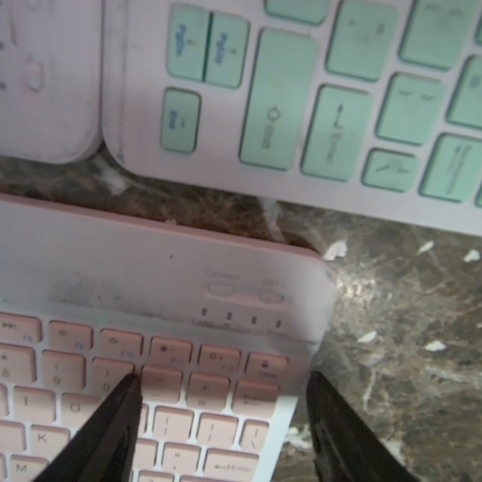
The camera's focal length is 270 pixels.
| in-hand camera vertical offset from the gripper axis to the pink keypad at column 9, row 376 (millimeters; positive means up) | 4 |
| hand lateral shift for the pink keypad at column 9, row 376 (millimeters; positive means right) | -74 |
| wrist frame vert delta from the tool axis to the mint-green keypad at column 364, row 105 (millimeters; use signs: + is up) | 84 |
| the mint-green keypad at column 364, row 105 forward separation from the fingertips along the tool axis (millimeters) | 13 |
